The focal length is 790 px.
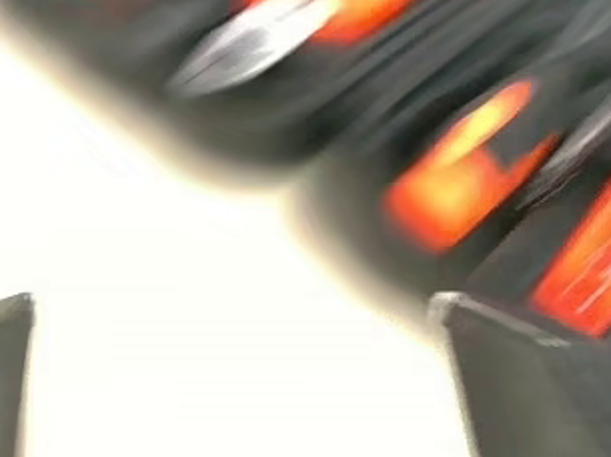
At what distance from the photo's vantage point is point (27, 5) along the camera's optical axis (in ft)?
0.779

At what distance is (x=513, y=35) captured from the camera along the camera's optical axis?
0.803 feet

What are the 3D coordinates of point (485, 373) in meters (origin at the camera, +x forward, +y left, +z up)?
(0.094, -0.020, -0.017)

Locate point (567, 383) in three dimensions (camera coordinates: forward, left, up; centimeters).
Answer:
(7.8, -2.4, -1.5)

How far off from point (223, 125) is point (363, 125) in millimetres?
37

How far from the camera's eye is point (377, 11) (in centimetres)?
24.3

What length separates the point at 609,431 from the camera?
0.072 m

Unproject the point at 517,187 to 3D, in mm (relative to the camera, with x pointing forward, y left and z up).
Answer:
(211, -52, 10)

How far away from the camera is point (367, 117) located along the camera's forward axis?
21.6cm

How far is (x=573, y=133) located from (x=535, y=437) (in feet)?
0.528

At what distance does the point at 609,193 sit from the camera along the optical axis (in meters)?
0.214

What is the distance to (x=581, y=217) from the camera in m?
0.208

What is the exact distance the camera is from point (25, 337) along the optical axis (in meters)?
0.092

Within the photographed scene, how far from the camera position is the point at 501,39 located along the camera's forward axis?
0.793 feet
